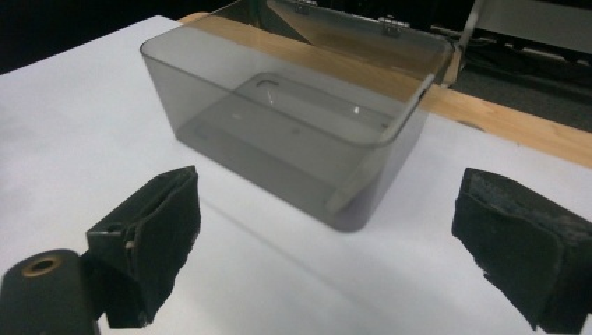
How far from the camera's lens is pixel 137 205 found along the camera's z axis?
0.068m

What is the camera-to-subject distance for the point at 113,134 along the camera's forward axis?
0.330 m

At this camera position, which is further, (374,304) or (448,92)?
(448,92)

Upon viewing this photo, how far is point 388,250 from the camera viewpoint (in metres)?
0.236

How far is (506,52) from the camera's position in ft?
5.608

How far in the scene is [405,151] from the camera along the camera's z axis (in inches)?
10.16

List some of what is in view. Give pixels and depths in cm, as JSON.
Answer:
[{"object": "box", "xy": [293, 140], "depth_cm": 20.5}]

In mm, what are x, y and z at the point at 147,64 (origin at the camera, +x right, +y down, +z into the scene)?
(-127, -87, 259)

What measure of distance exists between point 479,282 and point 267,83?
31.5cm

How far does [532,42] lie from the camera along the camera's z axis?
1572mm

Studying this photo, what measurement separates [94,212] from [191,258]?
0.103 m

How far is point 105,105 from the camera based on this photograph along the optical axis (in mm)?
368

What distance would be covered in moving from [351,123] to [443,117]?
4.27 inches

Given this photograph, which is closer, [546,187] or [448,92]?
[546,187]

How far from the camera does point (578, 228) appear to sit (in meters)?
0.060

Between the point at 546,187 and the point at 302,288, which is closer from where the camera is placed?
the point at 302,288

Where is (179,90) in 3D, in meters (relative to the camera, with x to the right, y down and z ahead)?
(-0.097, -0.064, 0.253)

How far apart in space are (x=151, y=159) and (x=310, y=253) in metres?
0.186
